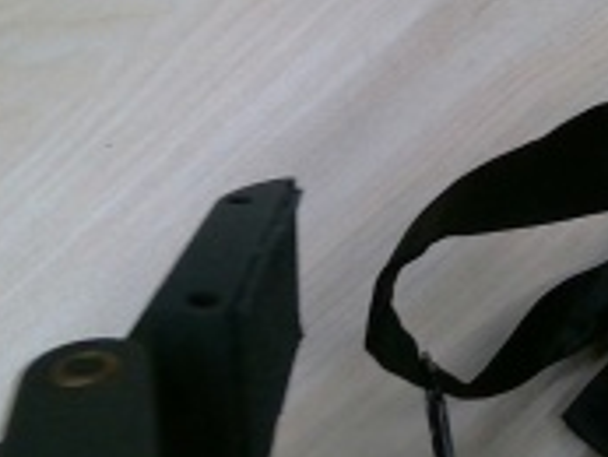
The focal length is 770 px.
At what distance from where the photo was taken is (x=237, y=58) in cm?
19.2

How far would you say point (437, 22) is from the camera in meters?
0.186

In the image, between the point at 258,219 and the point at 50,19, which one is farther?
the point at 50,19

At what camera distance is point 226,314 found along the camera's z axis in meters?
0.079

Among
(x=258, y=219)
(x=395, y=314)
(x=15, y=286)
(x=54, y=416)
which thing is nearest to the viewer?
(x=54, y=416)

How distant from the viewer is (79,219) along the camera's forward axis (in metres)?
0.188

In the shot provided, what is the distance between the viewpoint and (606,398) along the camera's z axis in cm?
15.2

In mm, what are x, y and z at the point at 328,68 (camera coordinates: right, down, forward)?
(7, -39, 188)

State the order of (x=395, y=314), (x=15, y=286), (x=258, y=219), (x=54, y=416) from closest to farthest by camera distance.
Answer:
(x=54, y=416), (x=258, y=219), (x=395, y=314), (x=15, y=286)

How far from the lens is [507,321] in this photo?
0.164 meters

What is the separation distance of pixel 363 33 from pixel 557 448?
108 millimetres

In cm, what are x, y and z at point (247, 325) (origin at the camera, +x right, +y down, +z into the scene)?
(-0.6, 1.0, 8.1)

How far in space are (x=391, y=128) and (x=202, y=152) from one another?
4.6 cm

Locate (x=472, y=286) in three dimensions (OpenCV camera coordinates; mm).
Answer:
(38, 13, 168)

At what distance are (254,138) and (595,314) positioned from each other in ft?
0.291

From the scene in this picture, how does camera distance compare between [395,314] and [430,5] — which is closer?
[395,314]

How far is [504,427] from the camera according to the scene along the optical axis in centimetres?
15.9

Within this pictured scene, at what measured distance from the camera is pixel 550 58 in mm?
179

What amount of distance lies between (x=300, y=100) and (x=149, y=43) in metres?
0.042

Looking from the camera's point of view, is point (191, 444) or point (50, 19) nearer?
point (191, 444)

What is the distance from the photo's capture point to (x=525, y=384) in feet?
0.525

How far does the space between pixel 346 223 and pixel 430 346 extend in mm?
34

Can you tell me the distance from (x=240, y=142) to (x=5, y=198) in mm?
57
